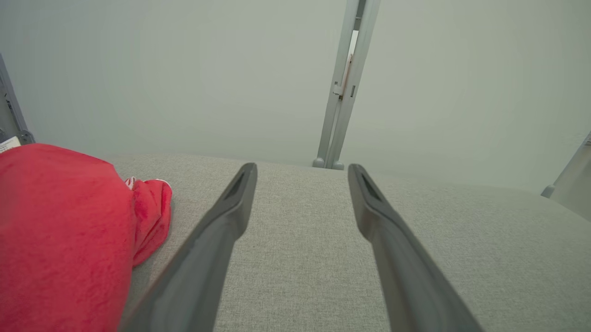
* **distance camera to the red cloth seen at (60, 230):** 161 millimeters.
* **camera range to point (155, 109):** 698 millimeters.
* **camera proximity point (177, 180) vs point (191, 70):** Point (177, 180).
